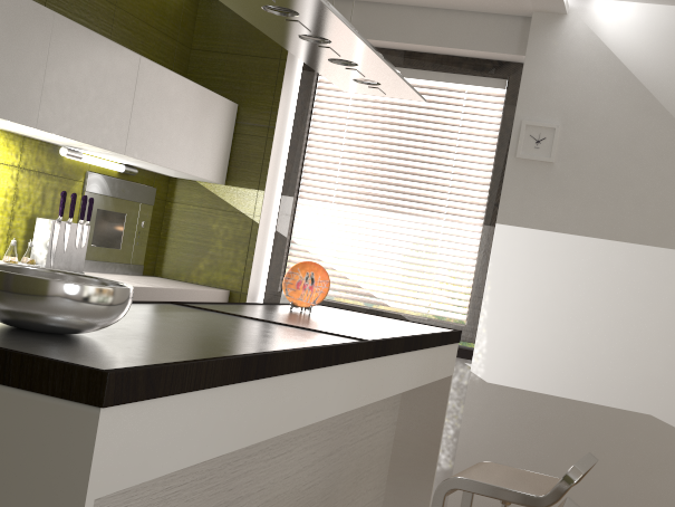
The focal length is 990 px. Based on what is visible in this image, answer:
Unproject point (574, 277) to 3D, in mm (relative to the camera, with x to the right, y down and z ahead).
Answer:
(1111, 113, 4625)

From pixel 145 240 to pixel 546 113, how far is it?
2148 mm

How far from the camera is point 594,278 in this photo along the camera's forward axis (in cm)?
459

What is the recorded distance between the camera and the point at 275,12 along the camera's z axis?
2756 millimetres

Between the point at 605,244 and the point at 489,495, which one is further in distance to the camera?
the point at 605,244

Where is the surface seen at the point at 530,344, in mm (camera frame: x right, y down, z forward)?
(916, 432, 4664)

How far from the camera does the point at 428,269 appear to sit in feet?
16.9

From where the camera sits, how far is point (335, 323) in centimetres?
340

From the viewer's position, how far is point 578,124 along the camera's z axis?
15.3 ft

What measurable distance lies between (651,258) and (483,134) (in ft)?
3.60

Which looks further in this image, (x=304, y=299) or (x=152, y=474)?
(x=304, y=299)

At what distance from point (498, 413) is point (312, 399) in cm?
246

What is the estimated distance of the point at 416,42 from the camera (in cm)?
503

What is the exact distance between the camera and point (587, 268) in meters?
4.61

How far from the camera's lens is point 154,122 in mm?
4470

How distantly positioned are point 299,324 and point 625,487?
221 centimetres

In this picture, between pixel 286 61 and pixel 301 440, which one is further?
pixel 286 61

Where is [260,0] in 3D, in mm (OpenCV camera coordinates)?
(-202, -664, 2633)

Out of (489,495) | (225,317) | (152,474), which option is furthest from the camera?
(489,495)

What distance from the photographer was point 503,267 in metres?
4.72

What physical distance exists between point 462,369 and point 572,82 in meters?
1.48

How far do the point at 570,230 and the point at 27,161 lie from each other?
2.45 m

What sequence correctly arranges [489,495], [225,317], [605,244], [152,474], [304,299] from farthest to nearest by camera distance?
[605,244], [304,299], [489,495], [225,317], [152,474]
